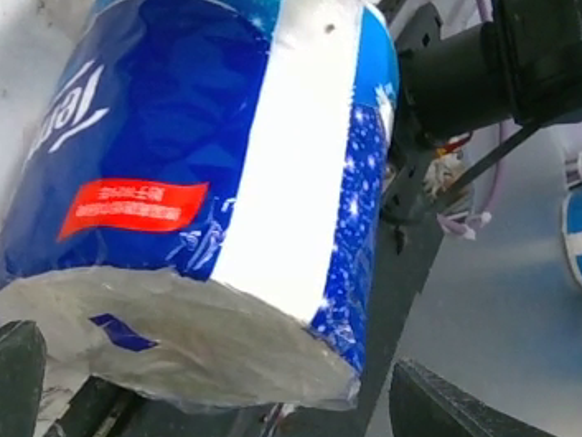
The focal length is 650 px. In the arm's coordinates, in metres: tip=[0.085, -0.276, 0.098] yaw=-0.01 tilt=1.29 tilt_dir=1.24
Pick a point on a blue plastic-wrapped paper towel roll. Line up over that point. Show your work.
Blue plastic-wrapped paper towel roll: at (185, 246)
Where the gripper would land: (24, 404)
Error right in the image: about -0.017 m (measured in the arm's xy plane; from this camera angle, the point appears right of the landing spot)
Error up in the image: about 0.025 m
Image right, in the arm's axes = (cos(yaw), sin(yaw)) = (cos(-0.01), sin(-0.01)) = (1.000, -0.010)
Image up, in the arm's axes = (-sin(yaw), cos(yaw)) = (0.010, 1.000)
Move = error right * image right + error up * image up = -0.017 * (1.000, -0.010) + 0.025 * (0.010, 1.000) = (-0.017, 0.025) m
Goal = tip + move = (0.085, -0.276) + (-0.017, 0.025) = (0.068, -0.251) m
Distance to move = sqrt((-0.017)^2 + 0.025^2) = 0.030 m
Lined up already (within 0.02 m)? 0.030 >= 0.02, so no
